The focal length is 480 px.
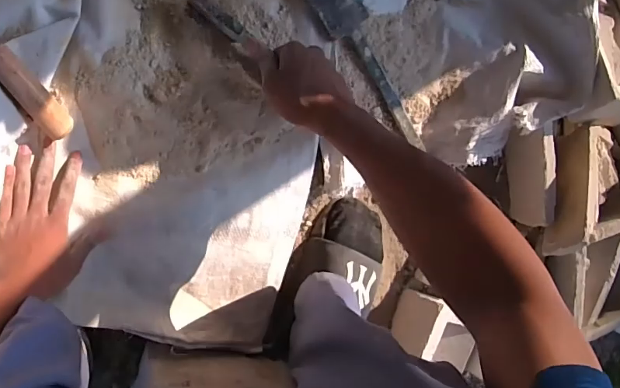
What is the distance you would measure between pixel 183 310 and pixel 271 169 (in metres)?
0.20

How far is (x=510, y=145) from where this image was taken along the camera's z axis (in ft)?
2.36

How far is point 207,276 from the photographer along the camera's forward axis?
1.845ft

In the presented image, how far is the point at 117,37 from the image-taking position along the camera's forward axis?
0.48 meters

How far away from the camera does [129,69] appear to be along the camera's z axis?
488mm

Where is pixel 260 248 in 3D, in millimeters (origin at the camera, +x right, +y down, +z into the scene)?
(-59, 65, 575)

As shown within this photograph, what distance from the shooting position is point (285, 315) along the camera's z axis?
1.995ft

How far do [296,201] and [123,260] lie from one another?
0.717 feet

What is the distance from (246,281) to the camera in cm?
58.7

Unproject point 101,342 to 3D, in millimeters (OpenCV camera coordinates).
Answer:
(-242, 183, 519)

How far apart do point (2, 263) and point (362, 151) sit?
1.242ft

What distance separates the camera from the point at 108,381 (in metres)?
0.54

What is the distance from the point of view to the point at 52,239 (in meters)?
0.45

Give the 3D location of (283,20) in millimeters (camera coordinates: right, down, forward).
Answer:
(-23, -205, 549)

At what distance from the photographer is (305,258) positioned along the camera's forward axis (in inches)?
24.00
